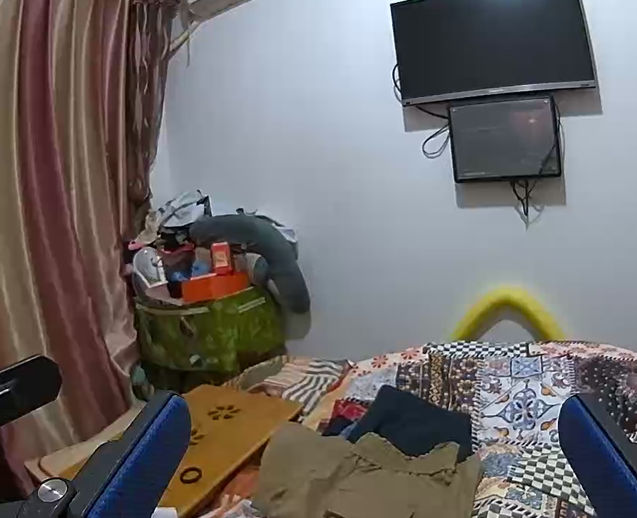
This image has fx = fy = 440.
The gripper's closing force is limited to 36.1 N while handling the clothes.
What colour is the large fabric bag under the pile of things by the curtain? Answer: Green
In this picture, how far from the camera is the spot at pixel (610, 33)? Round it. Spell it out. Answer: One hundred nineteen centimetres.
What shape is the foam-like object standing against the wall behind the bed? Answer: A curved arch
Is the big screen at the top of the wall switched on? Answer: No, it's off.
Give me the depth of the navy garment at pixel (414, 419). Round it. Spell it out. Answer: Seventy centimetres.
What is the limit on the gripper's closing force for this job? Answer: The closing force is limited to 36.1 N.
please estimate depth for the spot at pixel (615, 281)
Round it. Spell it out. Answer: One hundred thirty-five centimetres.
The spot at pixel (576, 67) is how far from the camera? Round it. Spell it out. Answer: One hundred twenty-four centimetres.
